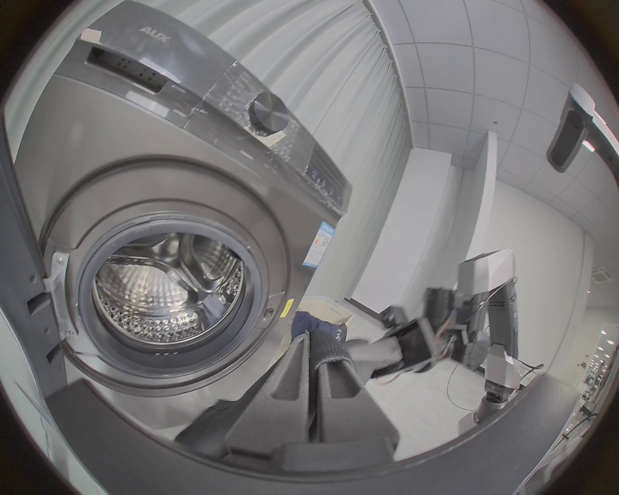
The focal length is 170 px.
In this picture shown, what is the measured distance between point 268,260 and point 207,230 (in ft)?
0.454

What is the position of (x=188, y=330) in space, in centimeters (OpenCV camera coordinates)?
(-38.8, 26.8, 42.8)

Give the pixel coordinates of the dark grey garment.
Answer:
[324,345]

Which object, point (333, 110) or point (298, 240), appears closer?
point (298, 240)

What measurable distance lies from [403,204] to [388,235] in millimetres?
558

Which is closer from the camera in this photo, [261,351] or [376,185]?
[261,351]

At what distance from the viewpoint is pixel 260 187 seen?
0.787ft

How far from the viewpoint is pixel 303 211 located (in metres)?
0.326

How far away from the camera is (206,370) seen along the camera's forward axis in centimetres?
28.8

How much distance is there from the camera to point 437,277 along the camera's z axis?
2.010 metres

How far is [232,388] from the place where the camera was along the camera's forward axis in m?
0.369

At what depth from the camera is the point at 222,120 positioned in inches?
6.27

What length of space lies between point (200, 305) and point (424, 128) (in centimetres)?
330.6

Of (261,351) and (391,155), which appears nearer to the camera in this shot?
(261,351)

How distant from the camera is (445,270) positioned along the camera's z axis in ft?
6.434

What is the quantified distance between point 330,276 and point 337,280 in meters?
0.199

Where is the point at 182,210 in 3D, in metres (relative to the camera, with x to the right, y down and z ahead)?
(-0.165, -0.047, 0.182)

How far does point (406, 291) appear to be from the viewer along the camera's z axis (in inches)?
86.50
